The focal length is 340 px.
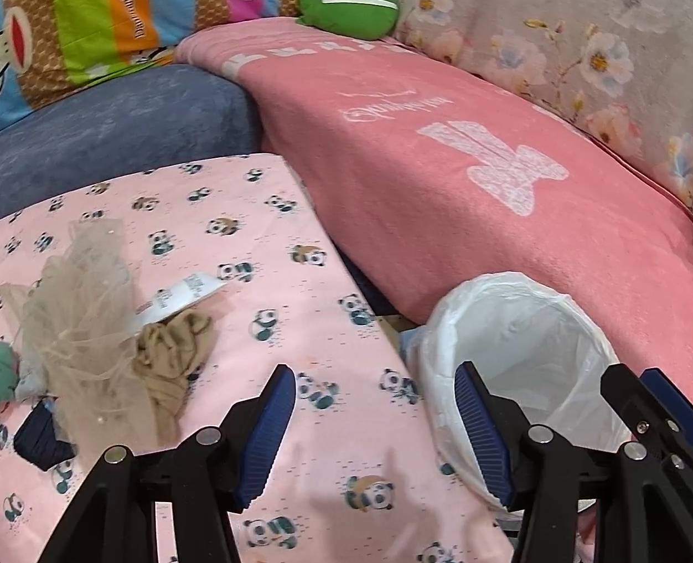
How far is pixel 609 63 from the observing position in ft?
1.792

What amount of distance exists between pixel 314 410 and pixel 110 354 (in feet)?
0.501

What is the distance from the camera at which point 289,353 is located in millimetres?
274

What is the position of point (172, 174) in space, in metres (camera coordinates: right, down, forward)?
(-0.237, -0.142, 0.402)

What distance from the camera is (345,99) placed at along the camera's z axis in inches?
20.32

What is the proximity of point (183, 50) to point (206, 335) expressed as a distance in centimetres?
93.7

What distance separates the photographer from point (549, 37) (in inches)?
24.84

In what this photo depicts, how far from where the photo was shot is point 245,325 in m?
0.283

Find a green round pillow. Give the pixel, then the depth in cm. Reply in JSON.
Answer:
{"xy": [350, 3], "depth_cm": 86.3}

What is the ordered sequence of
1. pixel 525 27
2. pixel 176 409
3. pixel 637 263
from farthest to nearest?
pixel 525 27 > pixel 637 263 > pixel 176 409

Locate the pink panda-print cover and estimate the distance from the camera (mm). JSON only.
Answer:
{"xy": [284, 230], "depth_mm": 364}

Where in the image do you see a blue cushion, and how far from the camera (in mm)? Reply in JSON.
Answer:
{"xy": [107, 141], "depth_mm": 479}

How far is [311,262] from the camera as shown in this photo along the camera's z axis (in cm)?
34.0

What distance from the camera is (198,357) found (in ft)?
0.788

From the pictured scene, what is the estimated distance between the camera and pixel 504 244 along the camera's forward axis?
1.255 feet

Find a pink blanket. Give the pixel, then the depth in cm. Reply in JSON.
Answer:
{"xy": [483, 186], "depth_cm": 41.1}

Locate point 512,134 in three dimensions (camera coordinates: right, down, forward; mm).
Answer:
(325, -293, 573)

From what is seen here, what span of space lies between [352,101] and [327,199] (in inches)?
6.98

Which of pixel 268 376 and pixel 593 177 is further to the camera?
pixel 593 177

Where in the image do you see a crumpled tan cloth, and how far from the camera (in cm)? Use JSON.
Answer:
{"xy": [173, 357], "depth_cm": 21.6}

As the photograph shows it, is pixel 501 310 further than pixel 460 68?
No

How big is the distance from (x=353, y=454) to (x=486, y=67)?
1094 mm

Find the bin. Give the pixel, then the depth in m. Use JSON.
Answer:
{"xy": [511, 283], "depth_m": 0.336}
